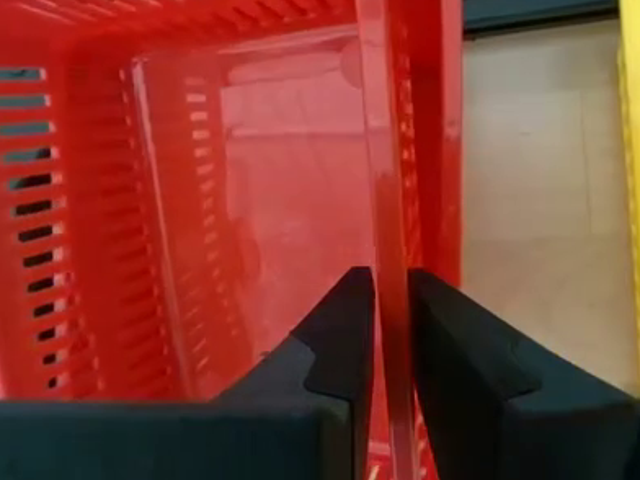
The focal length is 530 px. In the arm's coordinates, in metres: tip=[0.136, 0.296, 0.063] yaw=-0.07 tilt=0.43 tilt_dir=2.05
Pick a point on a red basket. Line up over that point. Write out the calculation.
Red basket: at (190, 186)
Where the gripper would land: (419, 265)
Offset right in the picture ~ -0.075 m
Offset up in the picture ~ 0.026 m
Picture right, in the arm's axes = (cos(yaw), sin(yaw)) = (cos(-0.07), sin(-0.07)) = (0.998, -0.070)
Picture up, in the arm's axes = (-sin(yaw), cos(yaw)) = (0.070, 0.998)
Move = offset right * picture right + offset up * picture up = -0.075 * (0.998, -0.070) + 0.026 * (0.070, 0.998) = (-0.073, 0.031) m
New position = tip + move = (0.136, 0.296) + (-0.073, 0.031) = (0.063, 0.327) m
Length of the move = sqrt((-0.073)**2 + 0.031**2) = 0.079 m
Lined up already (within 0.02 m)? 0.079 >= 0.02, so no
